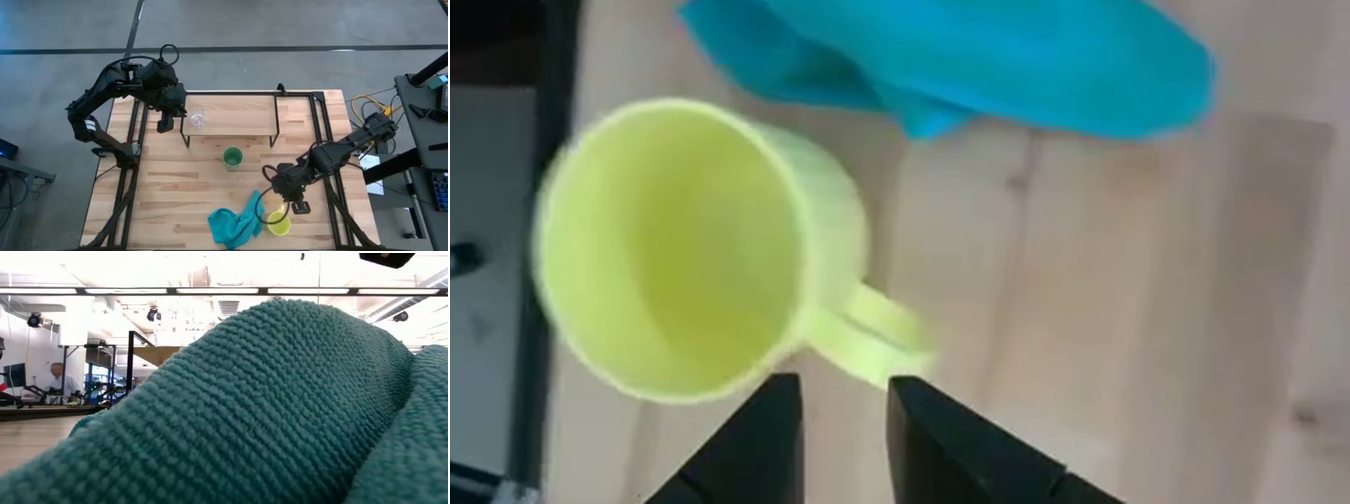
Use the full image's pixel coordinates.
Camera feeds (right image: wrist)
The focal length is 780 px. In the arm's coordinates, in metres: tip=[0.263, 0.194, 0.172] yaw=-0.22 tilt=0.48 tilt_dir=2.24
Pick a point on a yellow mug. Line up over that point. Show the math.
Yellow mug: at (700, 255)
Where the gripper would land: (1008, 301)
Error right in the image ≈ -0.110 m
Error up in the image ≈ 0.014 m
Image right, in the arm's axes = (cos(yaw), sin(yaw)) = (cos(-0.22), sin(-0.22)) = (0.976, -0.218)
Image up, in the arm's axes = (-sin(yaw), cos(yaw)) = (0.218, 0.976)
Move = error right × image right + error up × image up = -0.110 × (0.976, -0.218) + 0.014 × (0.218, 0.976) = (-0.104, 0.038) m
Target = tip + move = (0.263, 0.194) + (-0.104, 0.038) = (0.159, 0.232) m
Length of the move = √((-0.104)² + 0.038²) = 0.111 m
Lined up before moving (within 0.02 m)? 0.111 ≥ 0.02, so no
